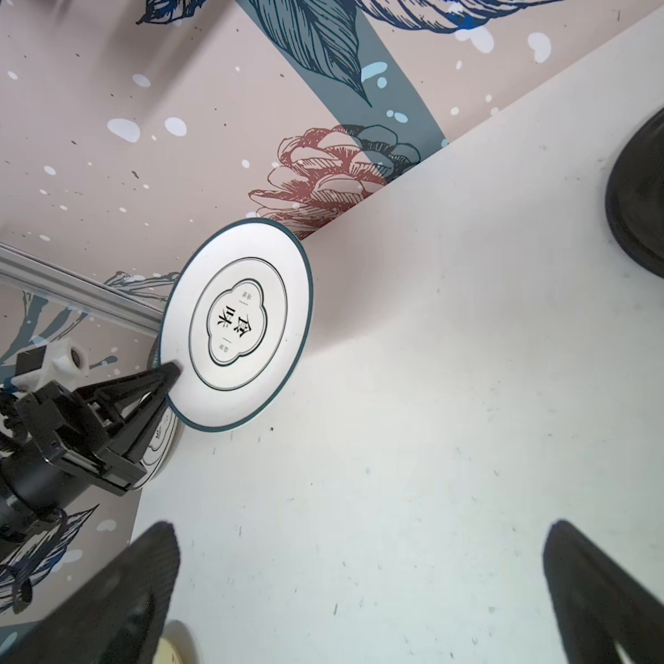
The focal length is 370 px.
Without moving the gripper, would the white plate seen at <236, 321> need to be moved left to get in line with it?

No.

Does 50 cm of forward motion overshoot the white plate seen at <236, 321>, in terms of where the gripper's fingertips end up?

Yes.

